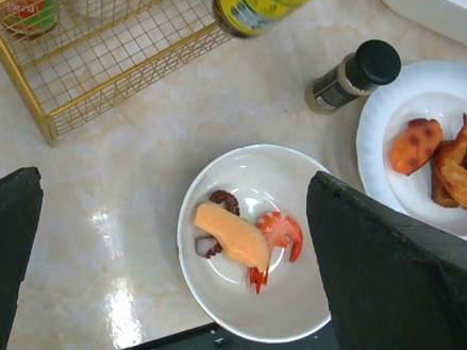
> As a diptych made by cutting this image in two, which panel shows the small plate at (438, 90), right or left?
right
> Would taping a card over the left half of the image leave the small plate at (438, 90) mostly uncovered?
yes
